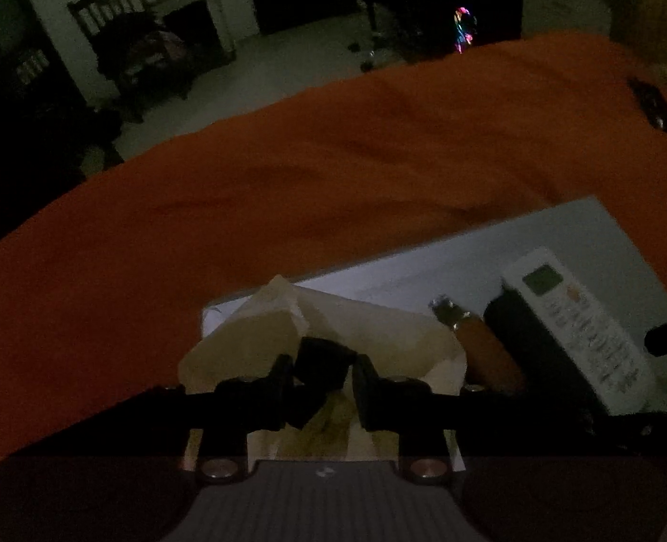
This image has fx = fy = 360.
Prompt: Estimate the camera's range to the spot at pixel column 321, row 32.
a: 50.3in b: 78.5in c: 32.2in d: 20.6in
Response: b

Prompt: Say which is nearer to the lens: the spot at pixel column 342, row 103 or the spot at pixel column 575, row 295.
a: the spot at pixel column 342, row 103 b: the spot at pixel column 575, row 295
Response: b

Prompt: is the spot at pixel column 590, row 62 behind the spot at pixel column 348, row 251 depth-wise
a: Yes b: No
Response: a

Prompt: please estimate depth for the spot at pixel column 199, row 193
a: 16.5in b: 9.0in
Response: a

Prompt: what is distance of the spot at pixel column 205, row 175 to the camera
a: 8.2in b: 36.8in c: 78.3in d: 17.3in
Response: d

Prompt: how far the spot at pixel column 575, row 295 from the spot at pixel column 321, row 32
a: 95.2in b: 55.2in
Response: a

